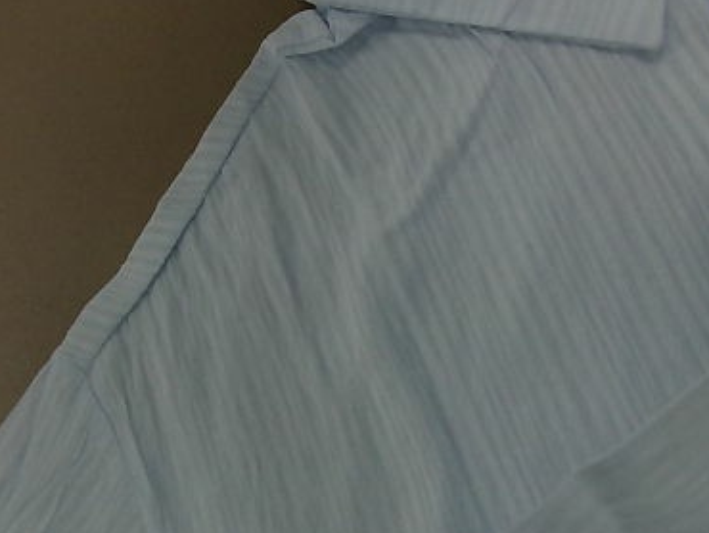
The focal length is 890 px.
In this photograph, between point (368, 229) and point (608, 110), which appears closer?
point (608, 110)

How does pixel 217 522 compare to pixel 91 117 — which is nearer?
pixel 217 522

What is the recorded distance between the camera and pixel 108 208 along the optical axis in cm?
33.1

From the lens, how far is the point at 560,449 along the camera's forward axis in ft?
0.849

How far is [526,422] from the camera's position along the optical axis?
263mm

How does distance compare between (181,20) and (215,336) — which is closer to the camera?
(215,336)

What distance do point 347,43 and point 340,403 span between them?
122 mm

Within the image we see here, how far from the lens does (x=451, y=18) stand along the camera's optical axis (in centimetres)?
28.6

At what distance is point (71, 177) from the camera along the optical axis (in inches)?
13.37

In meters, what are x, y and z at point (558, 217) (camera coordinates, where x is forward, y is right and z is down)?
(0.268, 0.061, -0.015)

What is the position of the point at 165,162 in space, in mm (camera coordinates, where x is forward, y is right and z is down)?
(324, -70, -39)

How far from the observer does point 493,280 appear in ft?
0.896

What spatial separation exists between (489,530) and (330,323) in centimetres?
8.0

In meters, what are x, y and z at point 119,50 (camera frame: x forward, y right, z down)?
(0.338, -0.091, -0.084)

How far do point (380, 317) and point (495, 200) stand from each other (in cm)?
5.2

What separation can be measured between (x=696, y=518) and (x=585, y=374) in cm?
5.5

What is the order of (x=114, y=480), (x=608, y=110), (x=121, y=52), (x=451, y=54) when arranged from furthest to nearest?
(x=121, y=52) > (x=114, y=480) > (x=451, y=54) > (x=608, y=110)

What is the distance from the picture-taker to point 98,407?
1.052 feet

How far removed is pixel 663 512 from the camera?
0.700 ft

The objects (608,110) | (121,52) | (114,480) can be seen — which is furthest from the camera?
(121,52)

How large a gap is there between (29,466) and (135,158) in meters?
0.123

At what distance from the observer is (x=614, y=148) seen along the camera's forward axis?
10.42 inches

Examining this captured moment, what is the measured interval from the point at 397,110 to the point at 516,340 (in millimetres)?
84
